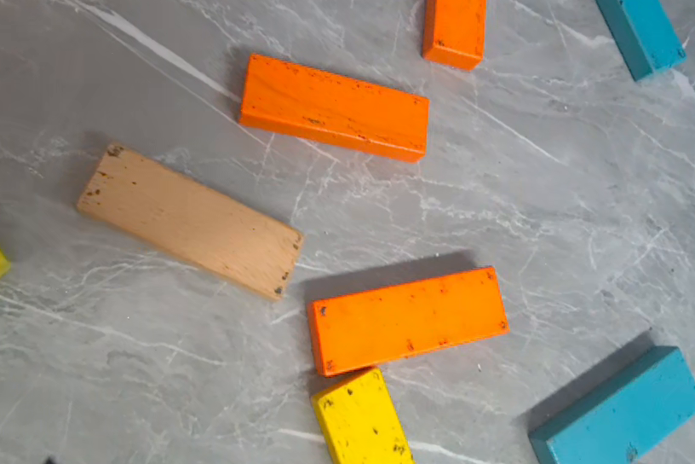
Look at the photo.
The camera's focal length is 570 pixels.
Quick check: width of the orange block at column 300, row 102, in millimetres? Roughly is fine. 31mm.
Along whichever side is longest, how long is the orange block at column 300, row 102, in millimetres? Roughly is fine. 87mm.
